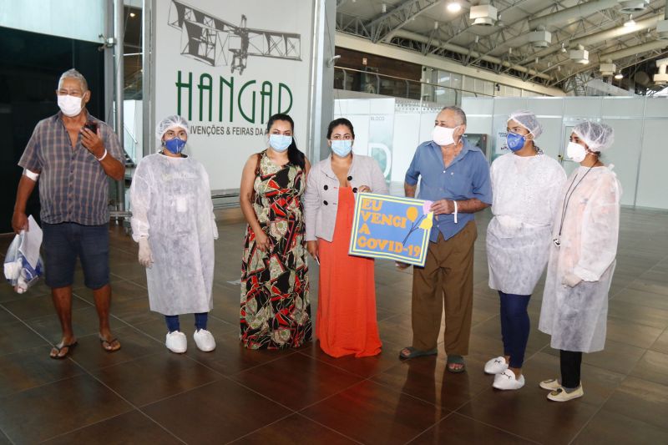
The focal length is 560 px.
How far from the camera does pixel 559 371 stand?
3.56 meters

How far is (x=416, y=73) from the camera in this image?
930 inches

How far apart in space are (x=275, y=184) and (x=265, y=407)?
1366 millimetres

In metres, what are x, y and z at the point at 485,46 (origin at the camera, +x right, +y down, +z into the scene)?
(6.79, -7.89, 24.89)

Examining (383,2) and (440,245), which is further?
(383,2)

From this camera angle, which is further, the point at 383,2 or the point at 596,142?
the point at 383,2

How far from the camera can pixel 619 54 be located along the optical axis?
28.6 meters

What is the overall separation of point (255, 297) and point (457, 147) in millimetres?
1609

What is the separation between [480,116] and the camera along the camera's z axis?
53.4 ft

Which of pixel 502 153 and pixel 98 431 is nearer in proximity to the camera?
pixel 98 431

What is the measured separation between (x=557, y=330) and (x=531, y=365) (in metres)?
0.78

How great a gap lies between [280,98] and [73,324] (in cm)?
623

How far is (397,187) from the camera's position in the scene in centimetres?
1559

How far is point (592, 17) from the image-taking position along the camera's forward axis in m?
22.5

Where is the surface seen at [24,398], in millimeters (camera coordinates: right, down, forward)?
(-1616, 920, 2902)

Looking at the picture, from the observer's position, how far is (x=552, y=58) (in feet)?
95.7

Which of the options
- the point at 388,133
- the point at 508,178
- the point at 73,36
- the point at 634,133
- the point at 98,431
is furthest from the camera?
the point at 388,133

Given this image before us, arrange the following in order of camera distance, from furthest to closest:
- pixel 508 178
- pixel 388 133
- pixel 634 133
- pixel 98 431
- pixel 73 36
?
pixel 388 133 > pixel 634 133 > pixel 73 36 > pixel 508 178 > pixel 98 431

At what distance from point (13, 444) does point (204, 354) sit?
129 cm

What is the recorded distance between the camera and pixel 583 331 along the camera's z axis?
2.90 meters

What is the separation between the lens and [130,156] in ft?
30.4

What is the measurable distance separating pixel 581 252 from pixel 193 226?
2.25m

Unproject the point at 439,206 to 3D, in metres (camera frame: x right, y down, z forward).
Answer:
(0.60, -0.09, 3.18)
